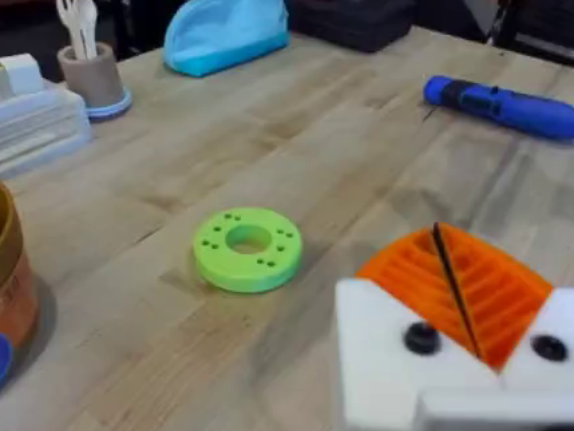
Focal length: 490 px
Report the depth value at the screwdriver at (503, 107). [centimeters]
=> Estimated at 60.4cm.
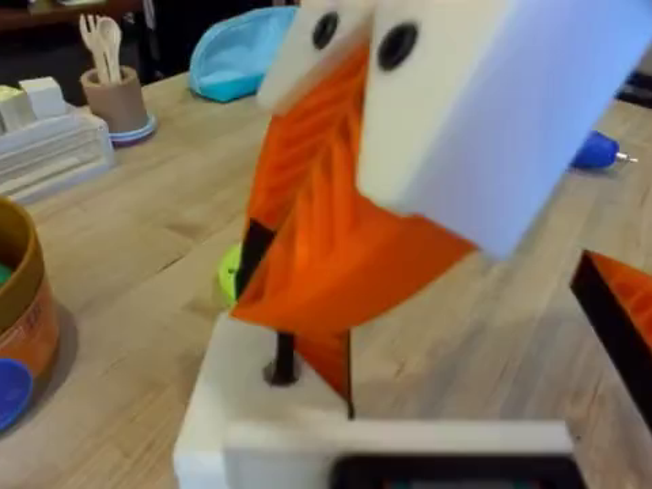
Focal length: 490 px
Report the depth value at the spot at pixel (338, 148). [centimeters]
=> Estimated at 12.7cm.
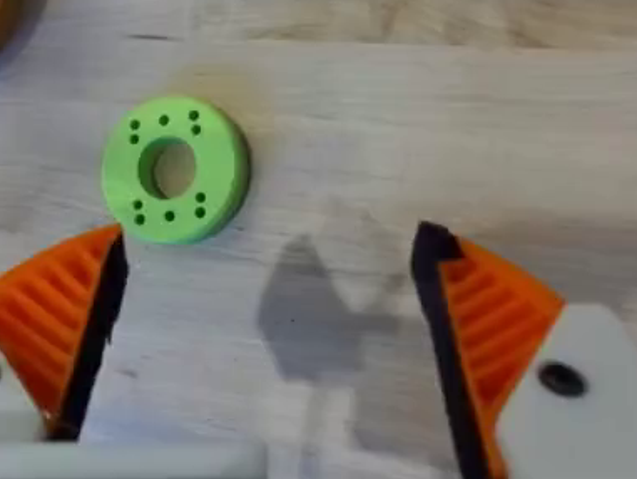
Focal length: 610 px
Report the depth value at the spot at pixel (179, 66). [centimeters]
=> Estimated at 37.3cm.
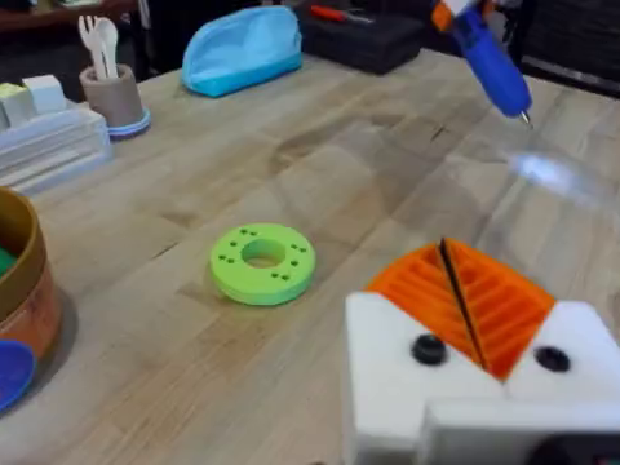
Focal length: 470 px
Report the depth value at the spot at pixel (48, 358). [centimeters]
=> Estimated at 32.4cm.
